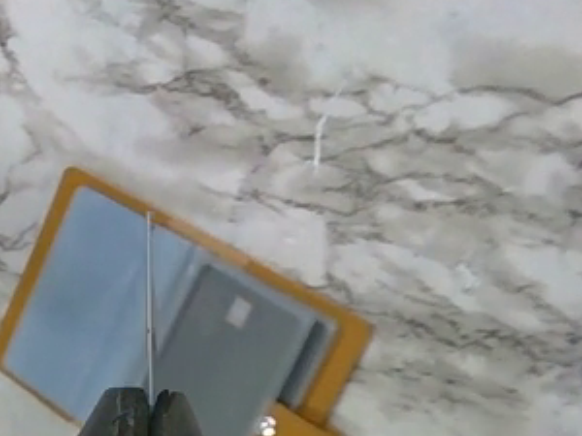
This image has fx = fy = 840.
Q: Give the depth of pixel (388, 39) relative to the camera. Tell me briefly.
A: I'd say 34.6 centimetres.
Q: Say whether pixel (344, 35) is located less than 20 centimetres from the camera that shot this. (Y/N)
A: N
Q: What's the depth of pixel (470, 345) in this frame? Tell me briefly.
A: 31.7 centimetres or so.
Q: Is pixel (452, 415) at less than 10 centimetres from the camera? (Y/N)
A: N
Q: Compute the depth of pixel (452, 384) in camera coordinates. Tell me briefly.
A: Estimated at 31.7 centimetres.
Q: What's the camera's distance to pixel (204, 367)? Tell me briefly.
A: Depth: 33.8 centimetres.
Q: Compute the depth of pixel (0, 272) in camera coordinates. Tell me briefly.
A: Its depth is about 39.6 centimetres.
